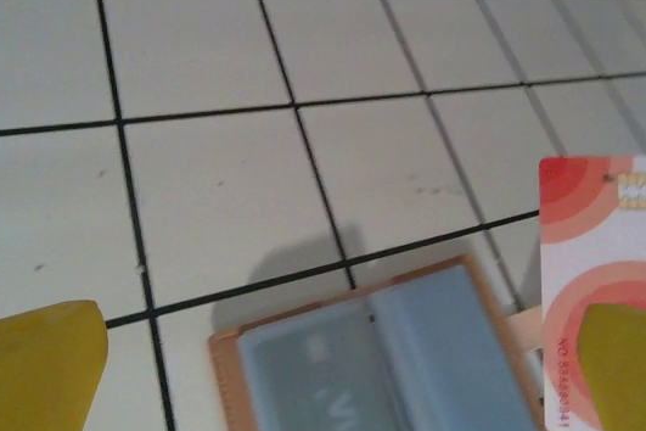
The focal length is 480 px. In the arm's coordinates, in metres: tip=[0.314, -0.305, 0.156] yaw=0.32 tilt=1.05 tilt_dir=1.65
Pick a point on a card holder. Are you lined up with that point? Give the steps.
Card holder: pixel (361, 368)
Going straight down, the gripper lands at: (209, 388)
Error right in the picture ≈ 0.069 m
Error up in the picture ≈ 0.010 m
Picture right, in the arm's axes = (cos(yaw), sin(yaw)) = (cos(0.32), sin(0.32)) = (0.949, 0.315)
Picture up, in the arm's axes = (-sin(yaw), cos(yaw)) = (-0.315, 0.949)
Move = error right · picture right + error up · picture up = 0.069 · (0.949, 0.315) + 0.010 · (-0.315, 0.949) = (0.062, 0.031) m
Target = tip + move = (0.314, -0.305) + (0.062, 0.031) = (0.376, -0.274) m
Length of the move = √(0.062² + 0.031²) = 0.069 m
Lined up (within 0.02 m)? 0.069 ≥ 0.02, so no
